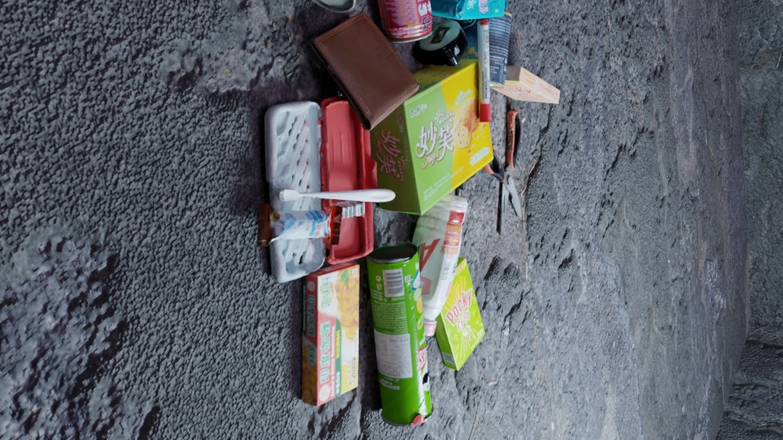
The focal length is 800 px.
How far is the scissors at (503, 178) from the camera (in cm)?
134.9
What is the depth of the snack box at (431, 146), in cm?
109.0
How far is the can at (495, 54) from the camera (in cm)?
119.5
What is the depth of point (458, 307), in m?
1.20
